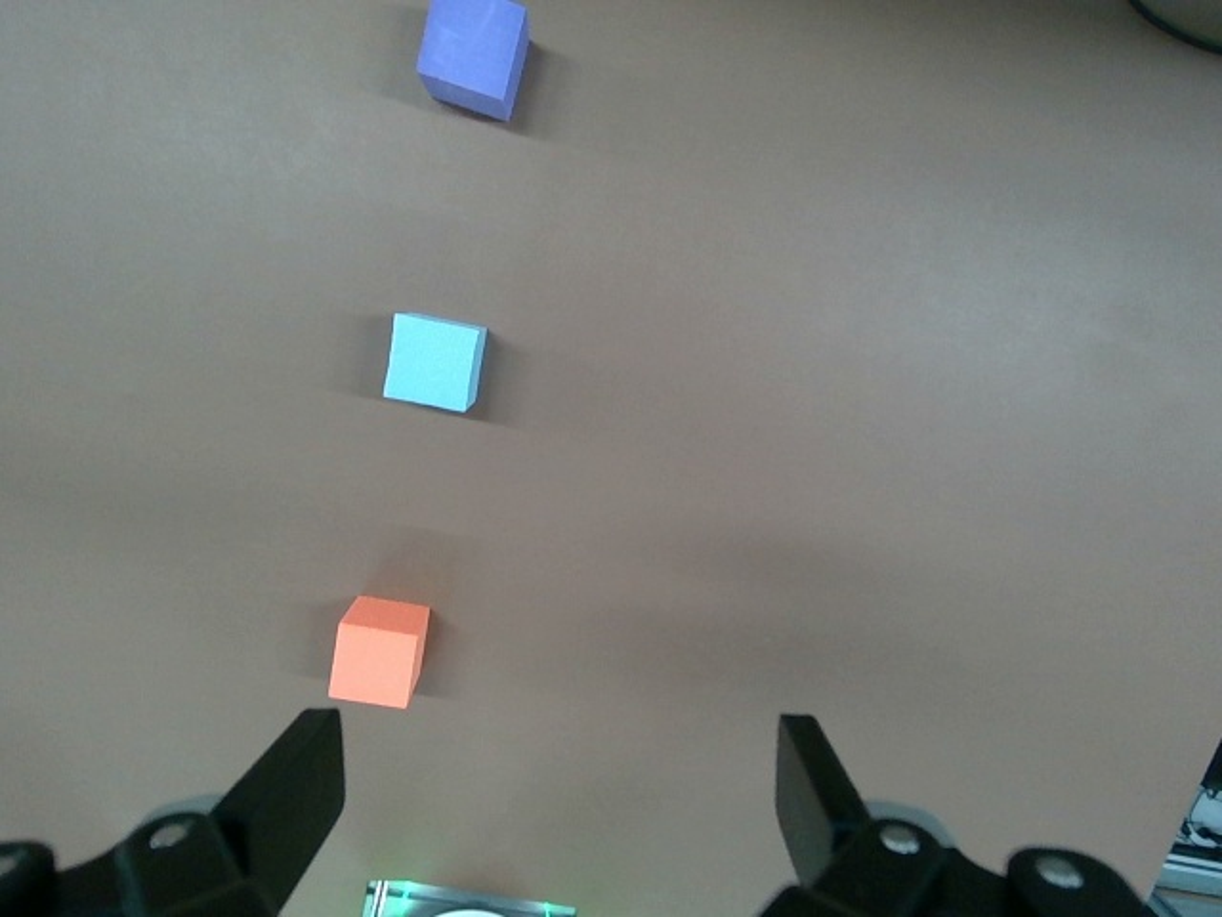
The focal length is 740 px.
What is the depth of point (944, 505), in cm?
63.9
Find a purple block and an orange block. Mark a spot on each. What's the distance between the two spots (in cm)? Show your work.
Purple block: at (476, 54), depth: about 48.2 cm
Orange block: at (380, 652), depth: about 56.2 cm
Gap across the image: about 42.2 cm
Depth gap = 56.2 - 48.2 = 8.0 cm
Total distance = sqrt(gap across the image^2 + depth gap^2) = sqrt(42.2^2 + 8.0^2) = 43.0 cm
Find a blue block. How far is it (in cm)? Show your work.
Position in the image: (436, 360)
Opposite edges: (426, 405), (442, 319)
Size in pixels = sqrt((442 - 426)^2 + (405 - 319)^2) = 87 px
Real size: about 6.1 cm
Depth = focal length * real size / size in pixels = 740 * 6.1 / 87 = 51.9 cm
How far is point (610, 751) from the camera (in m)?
0.66
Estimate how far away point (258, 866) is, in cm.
11.6
